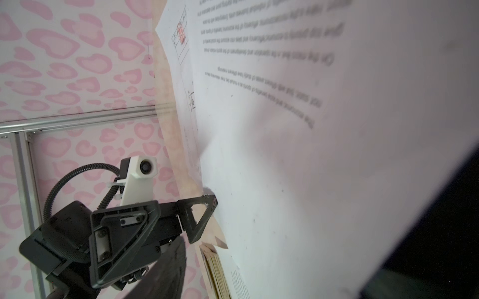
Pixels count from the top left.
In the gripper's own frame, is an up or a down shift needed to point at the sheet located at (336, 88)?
You'd move up.
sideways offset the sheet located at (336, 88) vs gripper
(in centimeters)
About 3.9 cm to the right.
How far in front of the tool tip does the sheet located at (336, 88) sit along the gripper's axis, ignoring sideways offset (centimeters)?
0.6 cm or so.
